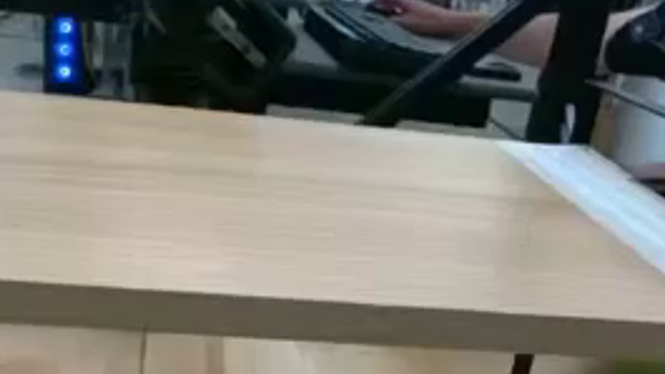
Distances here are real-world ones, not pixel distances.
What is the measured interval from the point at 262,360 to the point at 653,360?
267 millimetres

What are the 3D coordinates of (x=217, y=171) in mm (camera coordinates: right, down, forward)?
(-42, -5, 293)

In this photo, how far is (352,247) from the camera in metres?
0.246

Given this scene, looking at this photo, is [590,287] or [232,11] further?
[232,11]

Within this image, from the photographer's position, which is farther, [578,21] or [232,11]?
[578,21]

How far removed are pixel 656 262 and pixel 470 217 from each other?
62 millimetres

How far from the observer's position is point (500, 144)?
0.388 m

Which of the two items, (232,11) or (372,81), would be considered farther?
(372,81)

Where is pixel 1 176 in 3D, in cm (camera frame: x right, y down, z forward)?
(-10.7, -0.3, 26.1)

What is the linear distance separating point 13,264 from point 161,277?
0.037 m

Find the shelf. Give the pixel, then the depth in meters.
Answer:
(156,202), 0.259 meters

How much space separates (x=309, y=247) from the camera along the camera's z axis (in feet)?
0.793

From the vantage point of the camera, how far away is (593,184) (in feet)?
1.119

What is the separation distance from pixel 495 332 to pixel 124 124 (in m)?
0.186

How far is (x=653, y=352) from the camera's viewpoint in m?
0.227

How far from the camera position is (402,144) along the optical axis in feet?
1.188

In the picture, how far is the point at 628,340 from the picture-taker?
0.225 meters

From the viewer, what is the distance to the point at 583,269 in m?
0.256
